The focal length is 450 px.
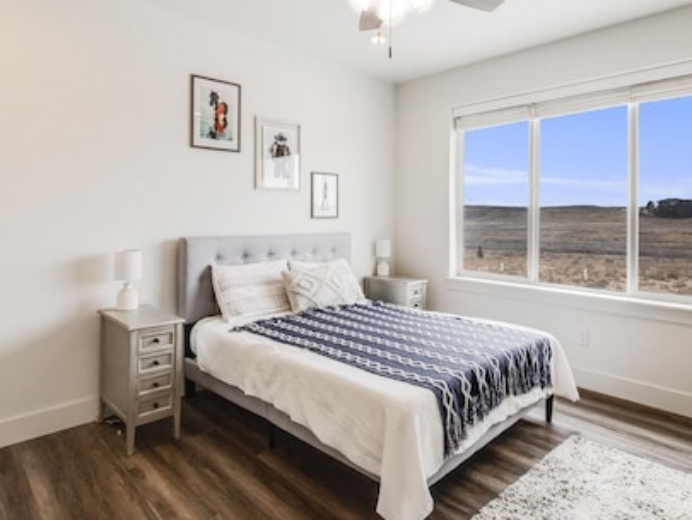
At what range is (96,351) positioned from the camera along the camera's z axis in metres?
3.24

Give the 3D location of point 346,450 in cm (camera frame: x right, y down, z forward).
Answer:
(2, 84, 216)

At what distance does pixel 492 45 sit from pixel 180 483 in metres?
3.69

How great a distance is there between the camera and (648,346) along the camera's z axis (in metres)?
3.08

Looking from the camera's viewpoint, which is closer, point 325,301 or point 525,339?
point 525,339

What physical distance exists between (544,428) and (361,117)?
126 inches

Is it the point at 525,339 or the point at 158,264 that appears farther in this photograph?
the point at 158,264

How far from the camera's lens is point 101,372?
3.25 meters

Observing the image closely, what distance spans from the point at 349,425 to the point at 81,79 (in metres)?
2.69

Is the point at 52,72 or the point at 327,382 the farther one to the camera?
the point at 52,72

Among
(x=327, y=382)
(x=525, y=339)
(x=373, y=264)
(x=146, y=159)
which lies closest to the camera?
(x=327, y=382)

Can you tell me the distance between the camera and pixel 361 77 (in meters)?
4.45

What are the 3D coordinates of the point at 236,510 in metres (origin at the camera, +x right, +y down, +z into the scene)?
(-0.48, 1.13, 2.29)

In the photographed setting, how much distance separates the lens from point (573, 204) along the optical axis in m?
3.57

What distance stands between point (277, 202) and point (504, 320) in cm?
226

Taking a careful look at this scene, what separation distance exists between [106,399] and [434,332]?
83.8 inches

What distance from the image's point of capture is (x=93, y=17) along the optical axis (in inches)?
117

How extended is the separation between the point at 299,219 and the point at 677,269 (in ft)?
10.1

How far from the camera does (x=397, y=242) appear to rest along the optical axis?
4905 millimetres

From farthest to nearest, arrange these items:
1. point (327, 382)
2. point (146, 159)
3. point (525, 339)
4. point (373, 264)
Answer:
point (373, 264) > point (146, 159) > point (525, 339) > point (327, 382)

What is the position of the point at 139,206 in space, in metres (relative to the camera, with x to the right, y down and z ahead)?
(-1.40, -0.40, 3.28)

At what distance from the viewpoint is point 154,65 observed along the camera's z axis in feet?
10.6

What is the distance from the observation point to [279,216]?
4.04 meters
